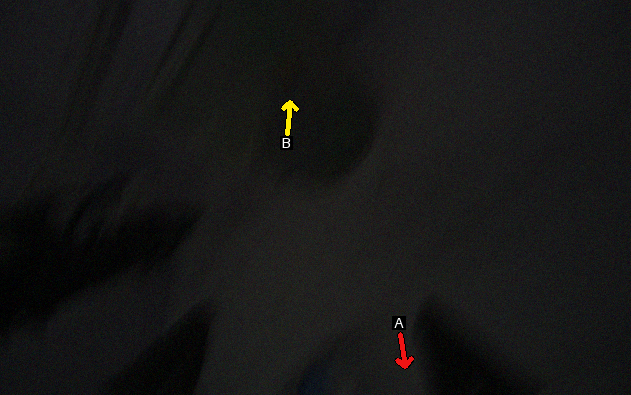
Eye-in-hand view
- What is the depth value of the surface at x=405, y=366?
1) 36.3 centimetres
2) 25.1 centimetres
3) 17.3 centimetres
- 2
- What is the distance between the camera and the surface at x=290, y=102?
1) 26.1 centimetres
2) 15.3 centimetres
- 1
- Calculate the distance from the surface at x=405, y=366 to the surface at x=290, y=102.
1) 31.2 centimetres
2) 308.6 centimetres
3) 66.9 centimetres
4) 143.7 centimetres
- 1
